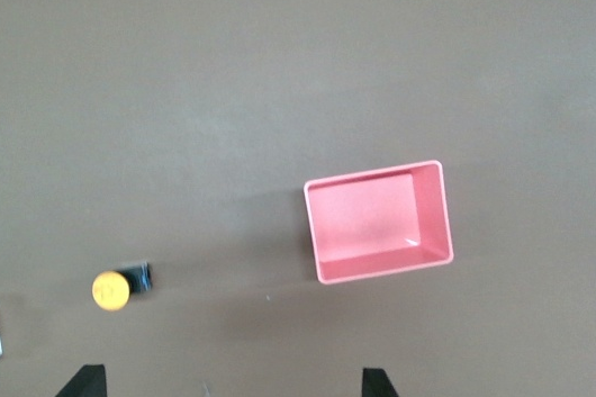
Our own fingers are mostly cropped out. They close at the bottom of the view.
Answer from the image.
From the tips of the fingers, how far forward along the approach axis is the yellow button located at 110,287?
26.9 cm

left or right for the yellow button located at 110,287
Left

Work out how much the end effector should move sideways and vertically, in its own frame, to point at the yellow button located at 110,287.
14.3 cm to the left and 3.8 cm down

